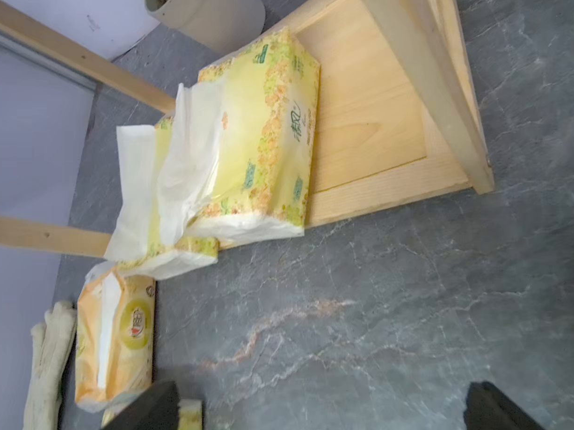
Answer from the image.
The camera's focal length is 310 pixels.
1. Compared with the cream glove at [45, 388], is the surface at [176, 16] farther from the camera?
No
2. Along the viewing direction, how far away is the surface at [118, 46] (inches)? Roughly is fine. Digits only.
24
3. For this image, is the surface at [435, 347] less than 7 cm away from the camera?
No
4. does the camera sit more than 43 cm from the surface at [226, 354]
No
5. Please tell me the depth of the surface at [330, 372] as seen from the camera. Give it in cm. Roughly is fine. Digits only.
20
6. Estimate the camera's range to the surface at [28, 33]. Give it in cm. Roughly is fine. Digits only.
29
